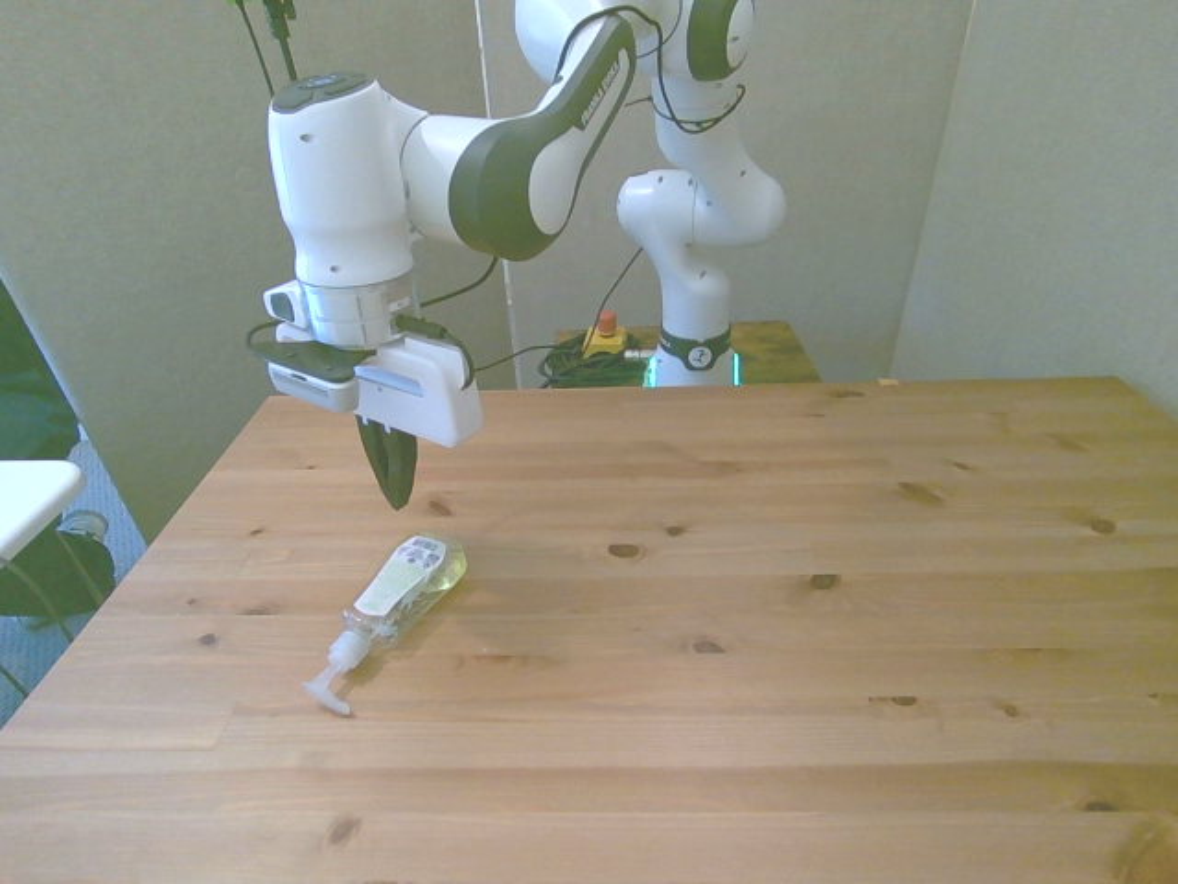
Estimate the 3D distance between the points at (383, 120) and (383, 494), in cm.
31.8
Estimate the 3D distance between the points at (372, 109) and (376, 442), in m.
0.268
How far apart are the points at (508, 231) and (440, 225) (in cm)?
6.2
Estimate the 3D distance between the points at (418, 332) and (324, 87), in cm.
16.9
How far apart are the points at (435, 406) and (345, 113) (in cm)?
20.5
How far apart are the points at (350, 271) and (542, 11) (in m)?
0.295
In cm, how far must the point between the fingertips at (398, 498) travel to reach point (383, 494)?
1.6
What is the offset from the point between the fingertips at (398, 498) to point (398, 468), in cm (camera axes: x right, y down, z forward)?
0.9, -2.8, -3.4
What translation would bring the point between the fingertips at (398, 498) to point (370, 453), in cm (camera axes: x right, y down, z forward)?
-1.7, -4.1, -3.0
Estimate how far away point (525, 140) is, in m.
0.501
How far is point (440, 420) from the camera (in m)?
0.551
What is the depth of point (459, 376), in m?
0.539
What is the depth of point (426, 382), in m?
0.540
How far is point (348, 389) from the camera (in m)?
0.601
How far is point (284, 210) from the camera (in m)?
0.500
